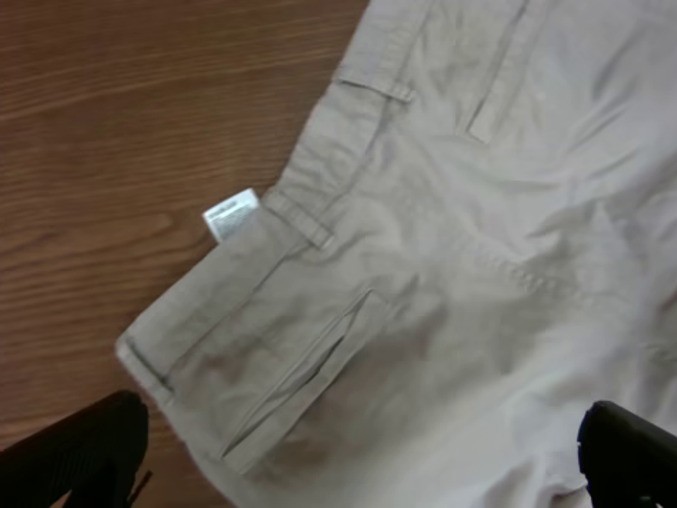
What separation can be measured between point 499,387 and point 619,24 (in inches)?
10.82

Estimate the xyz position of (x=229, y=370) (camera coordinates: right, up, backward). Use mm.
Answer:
(-74, -79, -315)

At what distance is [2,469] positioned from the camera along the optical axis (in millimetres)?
64

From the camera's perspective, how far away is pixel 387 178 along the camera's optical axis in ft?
1.04

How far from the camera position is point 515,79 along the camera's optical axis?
318 mm

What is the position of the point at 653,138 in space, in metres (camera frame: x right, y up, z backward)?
(0.228, 0.083, -0.315)

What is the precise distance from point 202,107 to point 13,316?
190 mm

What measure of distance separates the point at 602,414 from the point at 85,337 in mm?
322

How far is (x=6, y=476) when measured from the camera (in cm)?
6.3

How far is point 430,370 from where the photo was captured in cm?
31.3

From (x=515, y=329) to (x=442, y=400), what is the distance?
7.1 centimetres

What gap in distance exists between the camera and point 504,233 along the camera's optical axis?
31.5 cm

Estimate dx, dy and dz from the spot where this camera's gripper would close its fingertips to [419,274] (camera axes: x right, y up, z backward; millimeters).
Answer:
(51, 20, -220)

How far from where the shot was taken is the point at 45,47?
1.065 feet

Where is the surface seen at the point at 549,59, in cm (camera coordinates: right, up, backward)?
(15.1, 13.9, -31.8)

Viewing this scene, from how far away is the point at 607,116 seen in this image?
31.6 cm

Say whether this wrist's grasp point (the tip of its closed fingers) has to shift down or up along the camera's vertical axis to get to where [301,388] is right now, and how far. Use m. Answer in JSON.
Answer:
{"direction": "down", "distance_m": 0.058}

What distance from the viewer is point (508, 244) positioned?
31.5cm

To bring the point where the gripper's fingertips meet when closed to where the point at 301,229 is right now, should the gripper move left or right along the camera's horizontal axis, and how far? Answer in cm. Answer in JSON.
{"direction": "left", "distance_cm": 3.0}

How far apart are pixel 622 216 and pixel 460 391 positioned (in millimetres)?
170

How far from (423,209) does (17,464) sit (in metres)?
0.28

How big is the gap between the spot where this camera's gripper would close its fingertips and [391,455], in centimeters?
24.2
